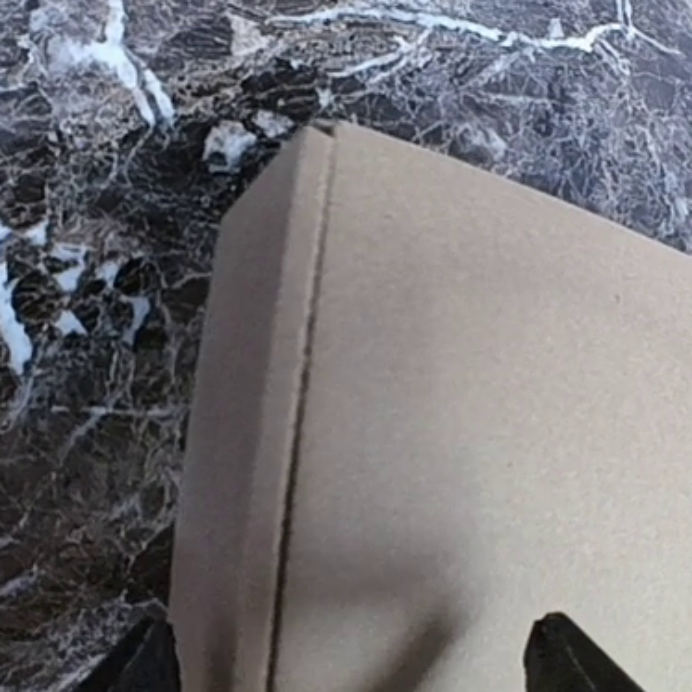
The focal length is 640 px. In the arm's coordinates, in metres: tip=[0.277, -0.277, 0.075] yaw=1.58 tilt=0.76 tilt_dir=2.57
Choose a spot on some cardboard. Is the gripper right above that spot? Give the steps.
Cardboard: pixel (486, 412)
Spot straight below the gripper: (360, 651)
Gap right in the picture ≈ 0.026 m
Gap up in the picture ≈ 0.039 m
Picture right, in the arm's axes = (cos(yaw), sin(yaw)) = (cos(1.58), sin(1.58)) = (-0.009, 1.000)
Picture up, in the arm's axes = (-sin(yaw), cos(yaw)) = (-1.000, -0.009)
Move = gap right × picture right + gap up × picture up = 0.026 × (-0.009, 1.000) + 0.039 × (-1.000, -0.009) = (-0.039, 0.026) m
Goal = tip + move = (0.277, -0.277) + (-0.039, 0.026) = (0.238, -0.251) m
Length of the move = √((-0.039)² + 0.026²) = 0.047 m
Lined up (within 0.02 m)? 0.047 ≥ 0.02, so no
